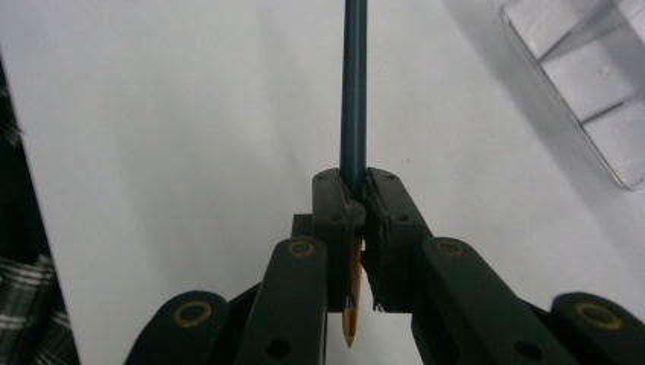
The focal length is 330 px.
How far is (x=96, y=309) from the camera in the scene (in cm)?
18.7

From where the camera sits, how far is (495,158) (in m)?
0.182

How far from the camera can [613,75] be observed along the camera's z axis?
0.181 metres

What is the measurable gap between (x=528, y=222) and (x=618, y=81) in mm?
94

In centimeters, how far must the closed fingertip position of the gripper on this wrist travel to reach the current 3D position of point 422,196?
8.4

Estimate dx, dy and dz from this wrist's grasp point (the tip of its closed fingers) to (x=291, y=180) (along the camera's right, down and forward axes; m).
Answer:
(-0.026, -0.008, 0.078)

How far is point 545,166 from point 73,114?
0.283 meters

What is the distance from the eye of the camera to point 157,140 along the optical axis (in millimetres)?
201

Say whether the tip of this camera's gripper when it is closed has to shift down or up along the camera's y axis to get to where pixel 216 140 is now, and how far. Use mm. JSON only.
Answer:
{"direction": "up", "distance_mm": 31}

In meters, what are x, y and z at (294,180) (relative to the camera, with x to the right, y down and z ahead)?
(-0.016, -0.001, 0.190)

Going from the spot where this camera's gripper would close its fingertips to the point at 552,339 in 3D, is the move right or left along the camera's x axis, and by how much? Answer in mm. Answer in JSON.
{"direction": "right", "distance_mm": 25}

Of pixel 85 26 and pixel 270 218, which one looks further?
pixel 85 26

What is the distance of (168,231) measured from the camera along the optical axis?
191 millimetres

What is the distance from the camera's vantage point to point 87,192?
199 mm

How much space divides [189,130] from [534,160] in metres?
0.199

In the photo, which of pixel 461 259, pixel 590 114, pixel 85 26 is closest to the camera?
pixel 461 259

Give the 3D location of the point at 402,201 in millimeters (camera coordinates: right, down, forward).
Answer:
(21, 5, 87)

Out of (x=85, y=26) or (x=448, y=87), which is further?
(x=85, y=26)

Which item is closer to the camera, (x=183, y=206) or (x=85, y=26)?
(x=183, y=206)

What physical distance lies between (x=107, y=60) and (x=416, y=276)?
0.236 metres

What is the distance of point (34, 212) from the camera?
0.879 ft

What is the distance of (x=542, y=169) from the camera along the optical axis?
7.04 inches

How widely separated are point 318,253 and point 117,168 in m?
0.181

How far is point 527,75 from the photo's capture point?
0.619ft

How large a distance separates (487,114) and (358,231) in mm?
138

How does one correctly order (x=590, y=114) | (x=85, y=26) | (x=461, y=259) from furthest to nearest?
(x=85, y=26)
(x=590, y=114)
(x=461, y=259)

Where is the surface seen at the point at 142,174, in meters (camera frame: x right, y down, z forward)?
(-0.108, -0.005, 0.198)
